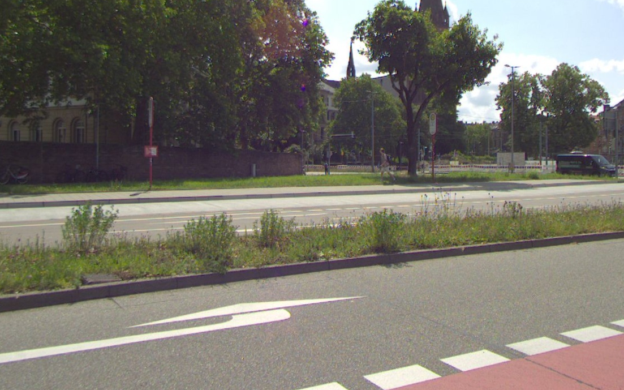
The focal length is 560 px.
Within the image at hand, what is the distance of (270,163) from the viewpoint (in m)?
53.0

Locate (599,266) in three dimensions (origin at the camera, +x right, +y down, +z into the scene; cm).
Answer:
(376, 89, 746)

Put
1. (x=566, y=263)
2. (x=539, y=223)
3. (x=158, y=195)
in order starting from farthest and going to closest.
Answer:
(x=158, y=195)
(x=539, y=223)
(x=566, y=263)

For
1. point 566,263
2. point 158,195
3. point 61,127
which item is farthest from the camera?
point 61,127

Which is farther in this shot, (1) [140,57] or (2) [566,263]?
(1) [140,57]

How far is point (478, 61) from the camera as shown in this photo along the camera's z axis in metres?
33.4

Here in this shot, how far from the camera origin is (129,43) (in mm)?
30640

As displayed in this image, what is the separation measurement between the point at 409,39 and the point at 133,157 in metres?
19.6

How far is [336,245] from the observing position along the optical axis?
306 inches

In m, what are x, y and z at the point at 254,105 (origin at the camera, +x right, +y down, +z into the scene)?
(-4.64, -6.99, 44.66)

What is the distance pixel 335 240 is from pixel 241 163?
4087 cm

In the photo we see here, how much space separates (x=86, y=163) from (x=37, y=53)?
845 centimetres

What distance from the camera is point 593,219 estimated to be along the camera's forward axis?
10.8 m

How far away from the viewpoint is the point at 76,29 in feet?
89.0

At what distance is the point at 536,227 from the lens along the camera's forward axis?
32.7 ft

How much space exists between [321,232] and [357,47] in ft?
96.5

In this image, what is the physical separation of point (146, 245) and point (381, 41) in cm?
3005

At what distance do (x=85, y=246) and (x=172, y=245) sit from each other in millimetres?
1101

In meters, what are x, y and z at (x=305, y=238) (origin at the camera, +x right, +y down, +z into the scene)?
(-0.11, 0.58, 7.92)

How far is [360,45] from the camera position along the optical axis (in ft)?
113

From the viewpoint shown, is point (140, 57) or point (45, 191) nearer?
point (45, 191)

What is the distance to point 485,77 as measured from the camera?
111ft

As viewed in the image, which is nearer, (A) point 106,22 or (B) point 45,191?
(B) point 45,191
